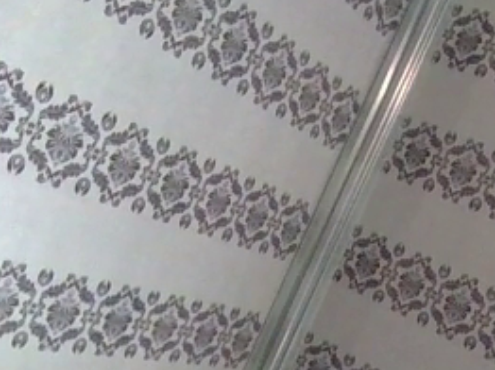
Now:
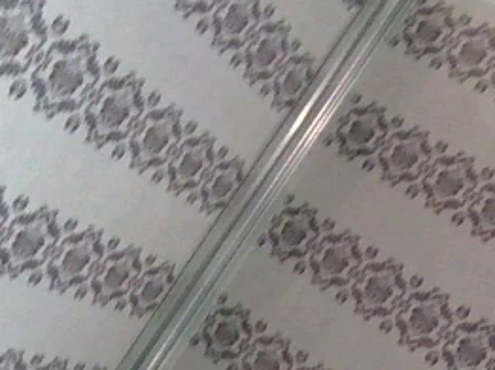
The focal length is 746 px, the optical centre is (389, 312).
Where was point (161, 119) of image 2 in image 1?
[276, 52]
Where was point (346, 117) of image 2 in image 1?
[450, 31]
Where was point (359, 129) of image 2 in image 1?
[466, 38]
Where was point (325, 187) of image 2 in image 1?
[441, 102]
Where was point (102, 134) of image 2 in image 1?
[226, 70]
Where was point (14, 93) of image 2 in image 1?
[144, 32]
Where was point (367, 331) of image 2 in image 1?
out of view
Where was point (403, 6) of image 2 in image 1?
out of view
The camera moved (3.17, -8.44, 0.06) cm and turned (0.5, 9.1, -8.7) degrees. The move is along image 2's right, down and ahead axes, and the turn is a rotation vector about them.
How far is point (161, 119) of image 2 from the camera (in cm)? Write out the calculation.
Match in image 1: (276, 52)
Lens distortion: small
With the camera's turn undone = (276, 52) rotated by (-0.5, -9.1, 8.7) degrees = (194, 27)
Parallax in y = 27 - 119 = -92 px
Pixels from centre = 27 - 312 = -285 px
Depth = (focal length × move down - pixels from centre × move ahead) / parallax = (746 × (-8.44) - (-285) × 0.06) / (-92) = (-6296.24 - (-17.1)) / (-92) = -6279.14 / (-92) = 68.3 cm
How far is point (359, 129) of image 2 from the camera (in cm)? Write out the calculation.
Match in image 1: (466, 38)
Lens distortion: small
With the camera's turn undone = (466, 38) rotated by (-0.5, -9.1, 8.7) degrees = (387, 53)
Parallax in y = 53 - 129 = -76 px
Pixels from centre = 53 - 312 = -259 px
Depth = (focal length × move down - pixels from centre × move ahead) / parallax = (746 × (-8.44) - (-259) × 0.06) / (-76) = (-6296.24 - (-15.54)) / (-76) = -6280.7 / (-76) = 82.6 cm
